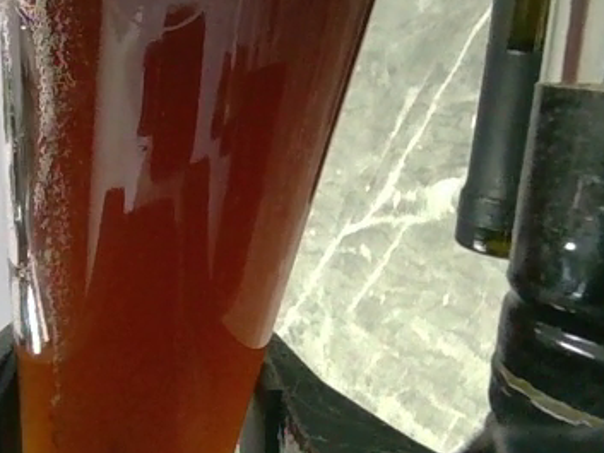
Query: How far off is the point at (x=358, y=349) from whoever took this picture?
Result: Approx. 35.6 centimeters
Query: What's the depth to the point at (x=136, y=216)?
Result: Approx. 9.7 centimeters
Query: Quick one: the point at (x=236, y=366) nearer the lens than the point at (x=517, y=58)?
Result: Yes
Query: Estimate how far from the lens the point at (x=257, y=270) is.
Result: Approx. 10.6 centimeters
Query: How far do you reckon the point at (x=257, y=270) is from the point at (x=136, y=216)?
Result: Approx. 2.0 centimeters
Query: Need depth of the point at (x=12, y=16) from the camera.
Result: Approx. 9.6 centimeters
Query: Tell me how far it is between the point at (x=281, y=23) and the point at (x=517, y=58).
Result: Approx. 12.4 centimeters
